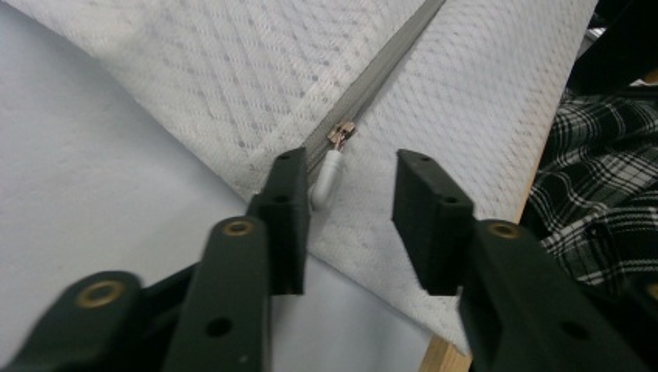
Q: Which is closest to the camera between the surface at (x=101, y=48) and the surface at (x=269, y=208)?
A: surface at (x=269, y=208)
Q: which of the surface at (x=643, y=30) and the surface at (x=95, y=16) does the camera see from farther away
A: surface at (x=643, y=30)
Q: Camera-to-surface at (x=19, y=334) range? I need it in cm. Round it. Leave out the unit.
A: 9
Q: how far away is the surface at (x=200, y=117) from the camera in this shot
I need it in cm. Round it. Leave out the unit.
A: 12
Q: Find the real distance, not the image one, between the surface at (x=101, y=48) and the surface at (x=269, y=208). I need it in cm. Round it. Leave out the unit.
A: 9
